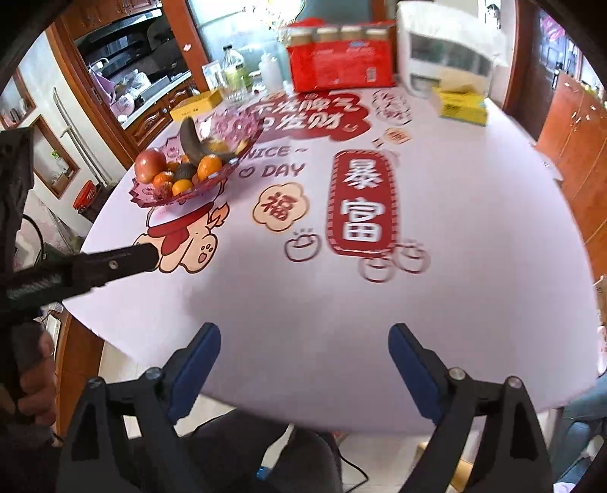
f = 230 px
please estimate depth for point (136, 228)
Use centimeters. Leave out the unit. 37.2
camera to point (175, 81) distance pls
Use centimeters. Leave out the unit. 124.6
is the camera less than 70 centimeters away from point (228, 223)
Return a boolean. True
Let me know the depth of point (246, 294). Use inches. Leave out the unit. 10.4
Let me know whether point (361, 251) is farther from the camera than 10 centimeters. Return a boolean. True
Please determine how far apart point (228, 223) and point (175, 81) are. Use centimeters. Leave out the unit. 193.6
